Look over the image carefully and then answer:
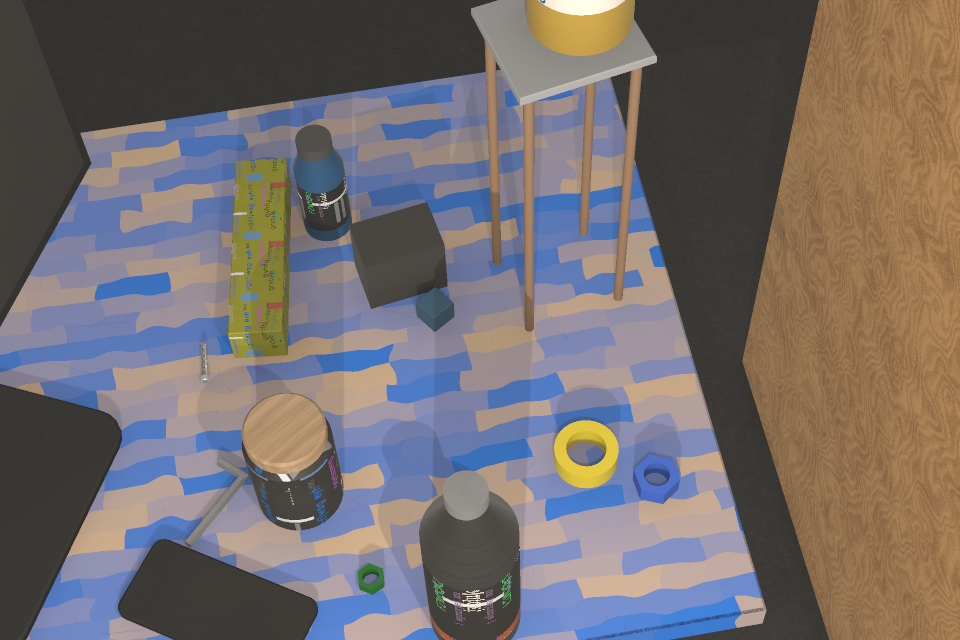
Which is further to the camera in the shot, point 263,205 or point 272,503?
point 263,205

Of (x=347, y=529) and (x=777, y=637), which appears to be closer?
(x=347, y=529)

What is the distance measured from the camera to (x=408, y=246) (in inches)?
51.70

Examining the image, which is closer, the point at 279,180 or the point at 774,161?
the point at 279,180

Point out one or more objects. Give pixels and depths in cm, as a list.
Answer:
- box (260, 259): 133.9 cm
- jar (292, 461): 115.3 cm

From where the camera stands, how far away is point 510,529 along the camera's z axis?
106.9 cm

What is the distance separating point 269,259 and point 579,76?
37.2cm

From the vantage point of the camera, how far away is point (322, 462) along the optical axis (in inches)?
46.19

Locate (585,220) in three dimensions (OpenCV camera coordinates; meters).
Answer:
(0.092, -0.086, 1.371)

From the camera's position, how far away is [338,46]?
239.0cm

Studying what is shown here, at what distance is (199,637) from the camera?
3.895ft

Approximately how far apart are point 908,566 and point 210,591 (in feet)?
2.275

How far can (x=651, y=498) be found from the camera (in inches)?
48.92

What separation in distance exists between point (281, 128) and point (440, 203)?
0.175m

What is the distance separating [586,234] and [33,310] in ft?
1.590

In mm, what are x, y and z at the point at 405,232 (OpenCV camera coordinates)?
(-62, -73, 1321)

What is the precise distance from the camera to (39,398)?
1303 millimetres

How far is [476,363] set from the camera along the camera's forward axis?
52.04 inches
